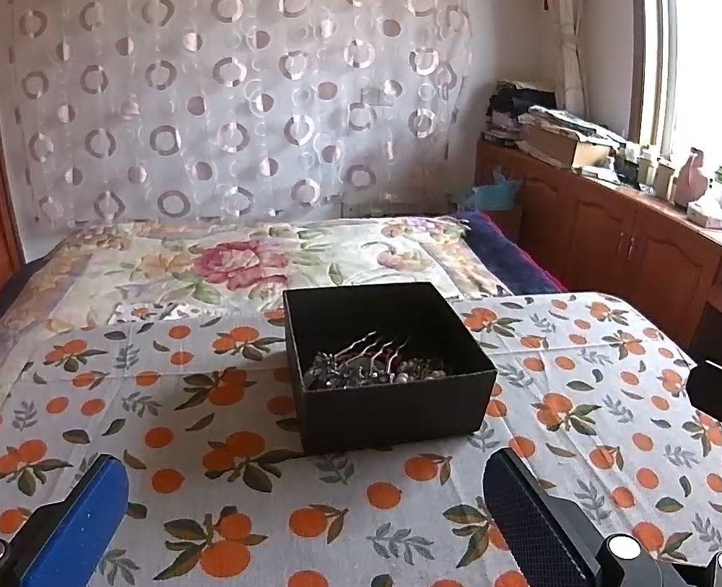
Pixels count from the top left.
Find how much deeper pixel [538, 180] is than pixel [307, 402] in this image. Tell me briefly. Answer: About 1.63 m.
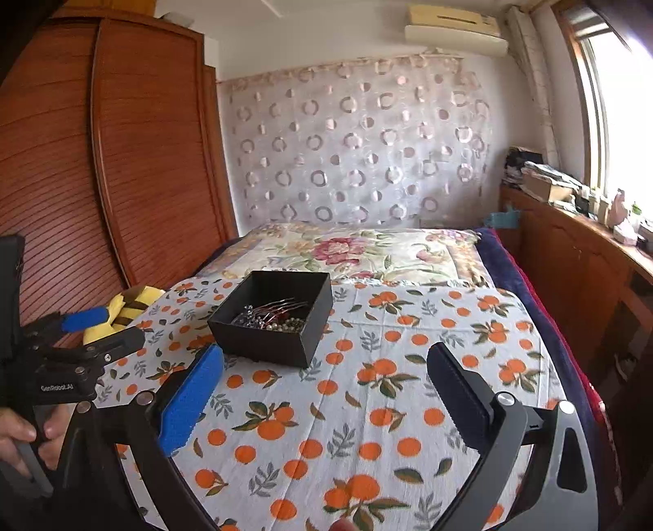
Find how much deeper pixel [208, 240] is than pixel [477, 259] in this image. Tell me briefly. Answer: About 0.26 m.
